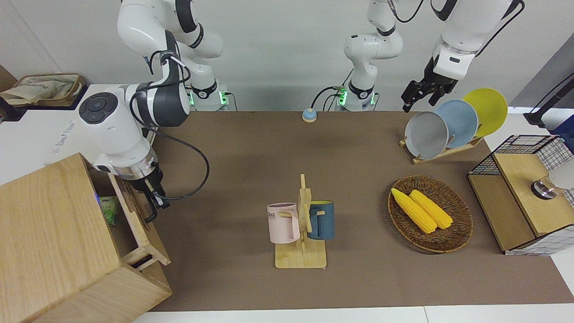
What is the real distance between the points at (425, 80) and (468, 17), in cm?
17.1
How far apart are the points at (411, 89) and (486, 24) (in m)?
0.200
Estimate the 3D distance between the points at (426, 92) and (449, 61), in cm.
12.3
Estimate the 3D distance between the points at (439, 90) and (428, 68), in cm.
8.9
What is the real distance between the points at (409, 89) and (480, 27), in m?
0.197
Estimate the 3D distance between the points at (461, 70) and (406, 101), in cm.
15.5
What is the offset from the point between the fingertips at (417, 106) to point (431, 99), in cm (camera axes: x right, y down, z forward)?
4.0, -2.2, 0.1
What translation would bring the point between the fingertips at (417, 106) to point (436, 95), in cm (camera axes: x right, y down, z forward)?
4.4, -2.8, -2.1
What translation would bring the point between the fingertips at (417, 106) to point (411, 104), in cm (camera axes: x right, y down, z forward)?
-3.8, 0.2, -4.7
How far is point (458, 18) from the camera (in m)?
0.570
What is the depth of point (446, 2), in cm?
59.0
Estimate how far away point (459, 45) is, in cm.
59.3
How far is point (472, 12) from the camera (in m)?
0.543
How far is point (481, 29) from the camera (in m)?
0.557
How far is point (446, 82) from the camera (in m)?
0.680
